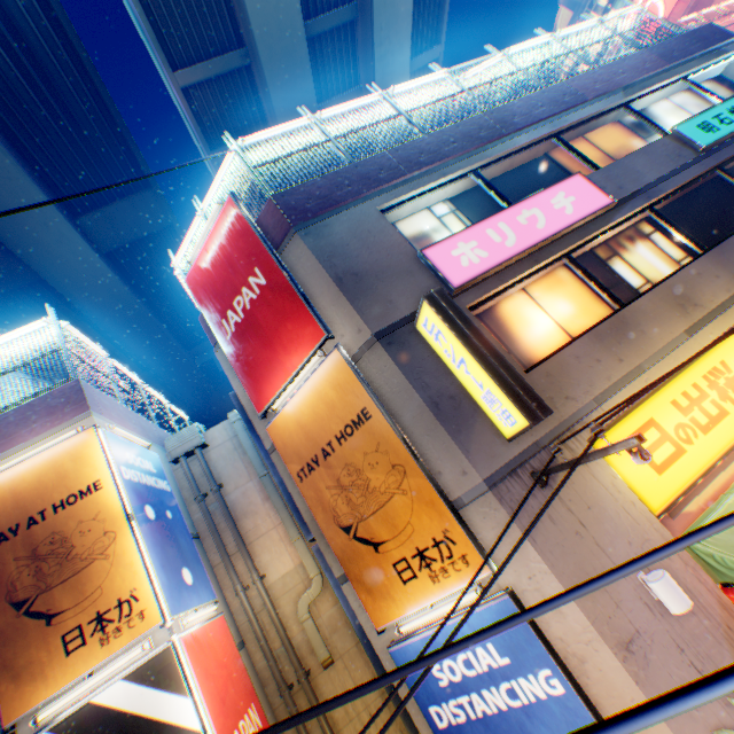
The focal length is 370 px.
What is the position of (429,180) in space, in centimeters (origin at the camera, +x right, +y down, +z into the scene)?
(142, -424, 834)

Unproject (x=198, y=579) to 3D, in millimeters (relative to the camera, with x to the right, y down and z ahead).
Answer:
(-4027, 5099, 8797)

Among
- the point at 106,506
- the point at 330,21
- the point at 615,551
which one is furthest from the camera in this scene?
the point at 330,21

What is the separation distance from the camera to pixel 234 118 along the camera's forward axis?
1762 centimetres

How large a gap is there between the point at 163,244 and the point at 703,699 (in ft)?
86.1

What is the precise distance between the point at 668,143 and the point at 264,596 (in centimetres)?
1564

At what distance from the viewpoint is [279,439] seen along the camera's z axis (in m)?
7.70

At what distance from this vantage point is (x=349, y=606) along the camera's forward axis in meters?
8.45

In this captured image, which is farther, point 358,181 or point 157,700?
point 358,181

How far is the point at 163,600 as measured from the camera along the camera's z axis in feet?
22.5

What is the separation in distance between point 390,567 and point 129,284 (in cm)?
2308

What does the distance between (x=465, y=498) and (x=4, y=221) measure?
2080cm

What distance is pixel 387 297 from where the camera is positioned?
6.90 m

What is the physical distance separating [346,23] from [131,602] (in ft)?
73.8

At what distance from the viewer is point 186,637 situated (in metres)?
6.97

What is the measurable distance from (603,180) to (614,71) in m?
4.93

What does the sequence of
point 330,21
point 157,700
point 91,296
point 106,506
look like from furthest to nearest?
point 91,296, point 330,21, point 106,506, point 157,700

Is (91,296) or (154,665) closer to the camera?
(154,665)

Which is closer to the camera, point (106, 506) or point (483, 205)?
point (106, 506)

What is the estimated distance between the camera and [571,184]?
826 cm

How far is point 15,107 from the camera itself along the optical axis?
46.1 ft

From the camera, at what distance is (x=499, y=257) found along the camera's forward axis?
7.24m

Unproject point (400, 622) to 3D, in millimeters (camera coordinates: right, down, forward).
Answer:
(575, 4338, 6238)
